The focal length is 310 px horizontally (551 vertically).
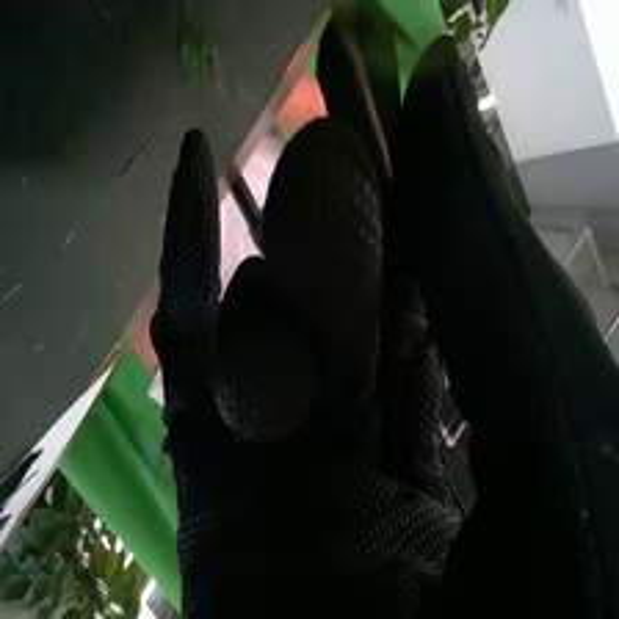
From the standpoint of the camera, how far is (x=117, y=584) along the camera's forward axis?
7.957ft

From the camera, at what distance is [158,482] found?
125.9 cm

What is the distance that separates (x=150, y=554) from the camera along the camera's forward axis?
1224 millimetres

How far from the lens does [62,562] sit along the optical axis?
223.5 cm

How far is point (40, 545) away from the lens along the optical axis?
7.090 ft

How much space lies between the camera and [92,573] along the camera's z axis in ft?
7.69

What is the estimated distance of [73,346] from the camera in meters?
0.19

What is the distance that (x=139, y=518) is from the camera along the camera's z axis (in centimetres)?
118.9

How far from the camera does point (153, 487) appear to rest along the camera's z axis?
1240 millimetres
